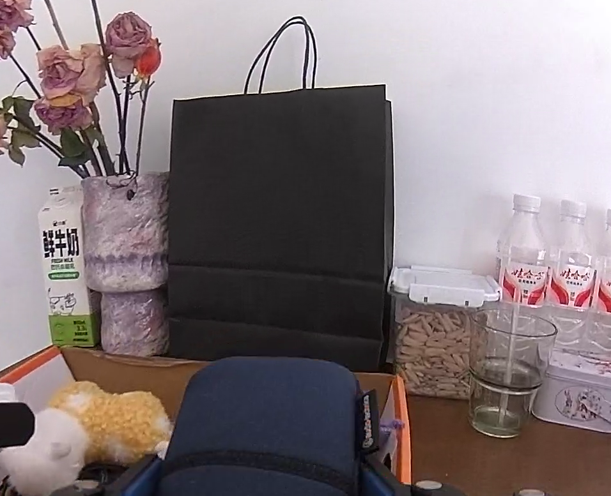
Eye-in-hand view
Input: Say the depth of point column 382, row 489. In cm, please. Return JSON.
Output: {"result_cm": 9.6}
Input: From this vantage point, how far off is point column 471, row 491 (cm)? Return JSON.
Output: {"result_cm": 31.7}
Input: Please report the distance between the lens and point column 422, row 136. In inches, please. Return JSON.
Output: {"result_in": 21.9}
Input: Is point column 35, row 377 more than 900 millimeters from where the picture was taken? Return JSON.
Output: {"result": false}
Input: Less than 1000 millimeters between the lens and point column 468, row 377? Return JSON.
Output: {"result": true}
